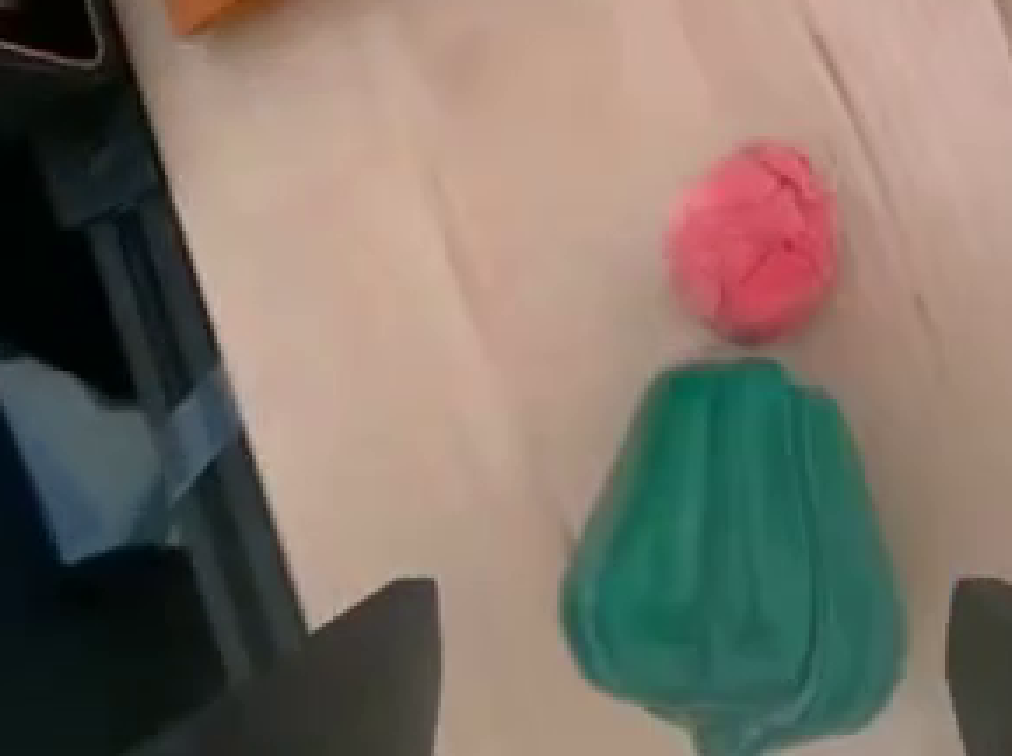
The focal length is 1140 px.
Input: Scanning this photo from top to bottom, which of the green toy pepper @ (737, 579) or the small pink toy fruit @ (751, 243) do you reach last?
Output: the green toy pepper
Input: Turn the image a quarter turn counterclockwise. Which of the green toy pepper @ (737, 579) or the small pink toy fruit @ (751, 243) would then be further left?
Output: the small pink toy fruit
